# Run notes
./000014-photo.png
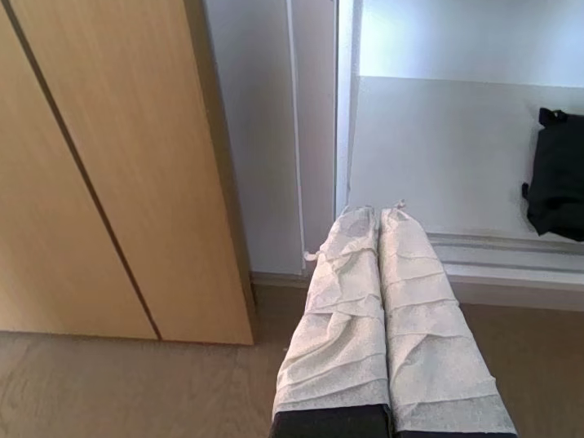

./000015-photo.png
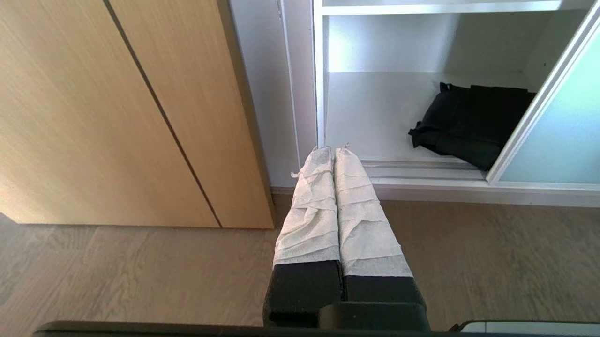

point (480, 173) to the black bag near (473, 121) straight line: 6.3 in
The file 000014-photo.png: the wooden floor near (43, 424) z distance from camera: 31.8 in
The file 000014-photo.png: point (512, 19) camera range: 45.0 in
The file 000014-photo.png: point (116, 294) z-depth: 31.0 in
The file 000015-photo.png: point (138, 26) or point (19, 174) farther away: point (19, 174)
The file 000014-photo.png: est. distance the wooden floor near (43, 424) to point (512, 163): 37.7 in
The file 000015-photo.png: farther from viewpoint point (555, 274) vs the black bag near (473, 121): the black bag near (473, 121)
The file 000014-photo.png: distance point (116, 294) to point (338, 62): 17.9 in
